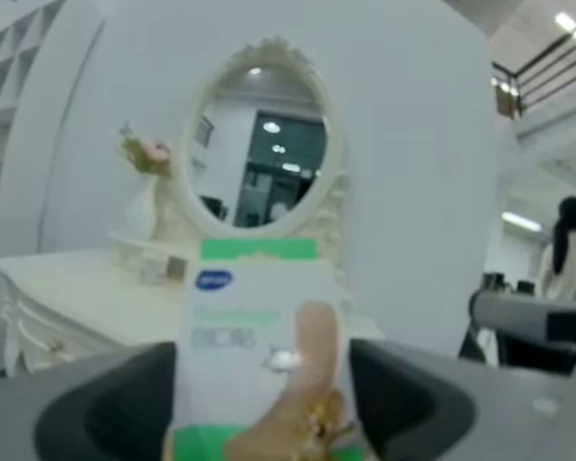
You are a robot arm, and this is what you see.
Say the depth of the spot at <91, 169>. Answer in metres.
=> 0.763 m
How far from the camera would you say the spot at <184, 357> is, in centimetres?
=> 7.9 cm
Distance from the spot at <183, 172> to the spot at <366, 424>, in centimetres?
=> 77.0 cm
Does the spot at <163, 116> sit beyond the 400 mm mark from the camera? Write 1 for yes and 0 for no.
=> 1
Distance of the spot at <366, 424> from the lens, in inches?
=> 2.8 in
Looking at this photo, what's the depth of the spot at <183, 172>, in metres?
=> 0.698 m
